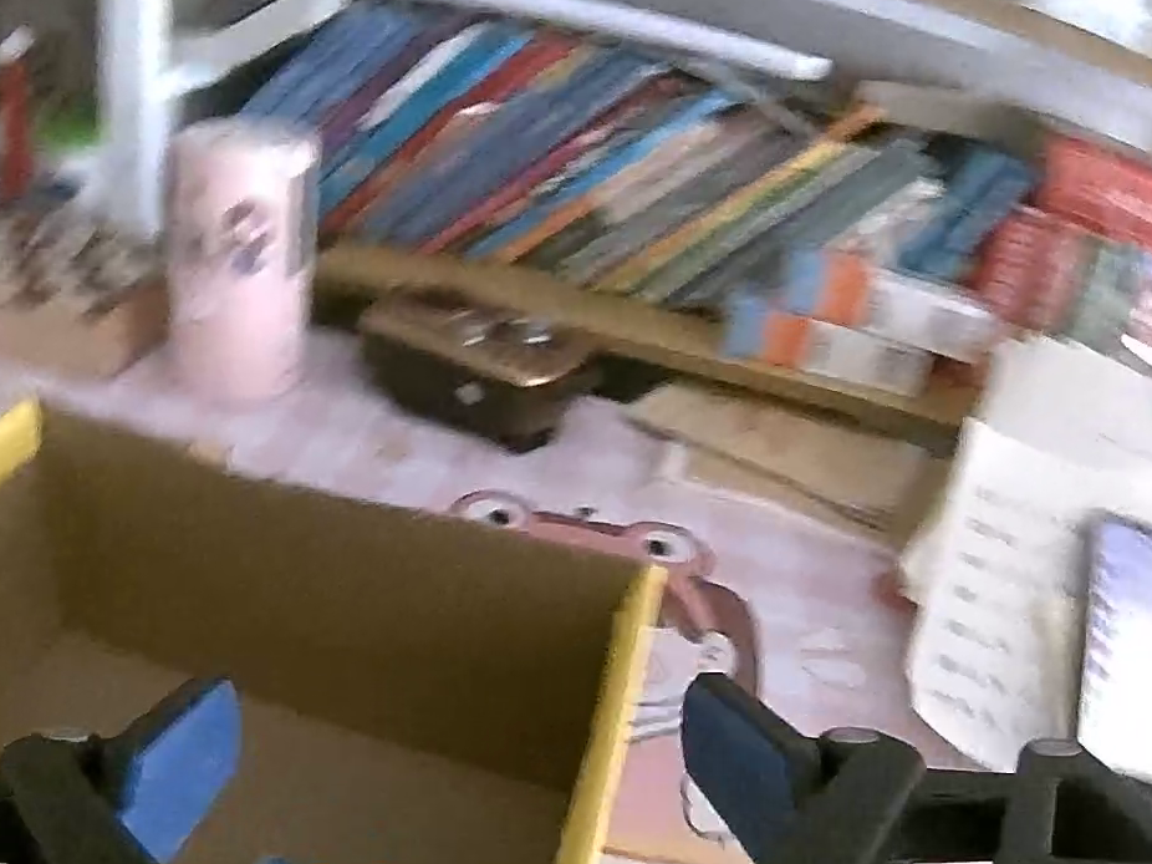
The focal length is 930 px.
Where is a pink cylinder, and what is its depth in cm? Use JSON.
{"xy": [243, 177], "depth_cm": 49.5}
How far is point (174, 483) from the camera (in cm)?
32.4
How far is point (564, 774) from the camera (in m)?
0.339
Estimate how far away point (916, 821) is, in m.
0.079
